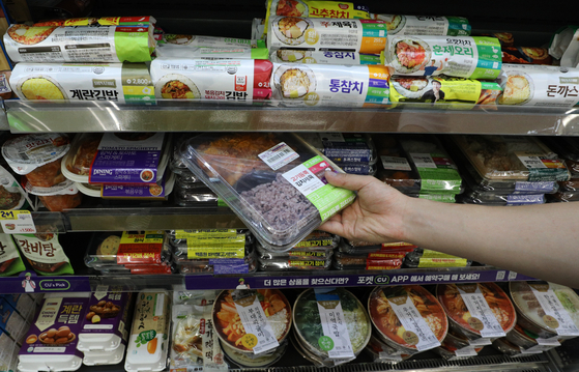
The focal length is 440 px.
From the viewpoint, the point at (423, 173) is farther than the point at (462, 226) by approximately 103 mm.
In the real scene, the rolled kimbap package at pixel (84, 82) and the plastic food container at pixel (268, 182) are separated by 272 mm, point to point.
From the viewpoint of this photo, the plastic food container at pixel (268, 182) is 638 mm away.
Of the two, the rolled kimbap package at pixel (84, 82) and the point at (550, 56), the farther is the point at (550, 56).
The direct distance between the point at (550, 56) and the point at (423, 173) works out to 287 mm.
